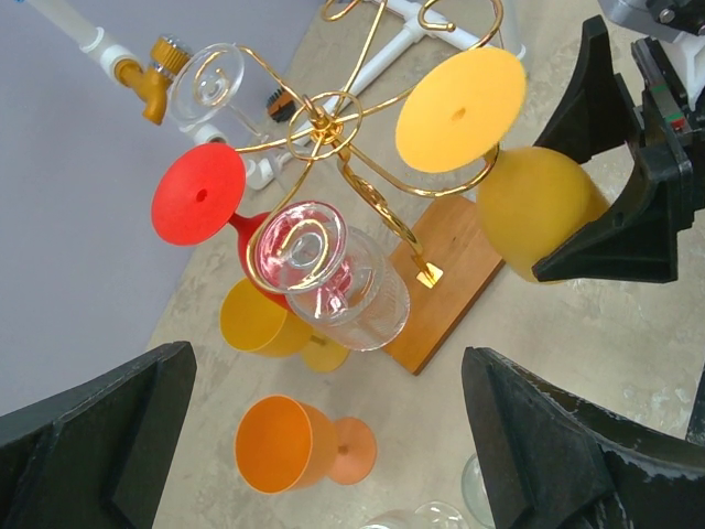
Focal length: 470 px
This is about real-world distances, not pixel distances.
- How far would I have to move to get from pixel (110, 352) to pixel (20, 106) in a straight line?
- Around 35.8 cm.
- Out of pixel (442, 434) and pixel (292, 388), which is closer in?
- Pixel (442, 434) is nearer the lens.
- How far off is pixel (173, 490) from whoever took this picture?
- Close to 63.5 cm.
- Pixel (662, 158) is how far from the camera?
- 22.1 cm.
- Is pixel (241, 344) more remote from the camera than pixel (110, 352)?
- Nope.
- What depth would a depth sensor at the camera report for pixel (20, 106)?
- Maybe 54.4 cm.
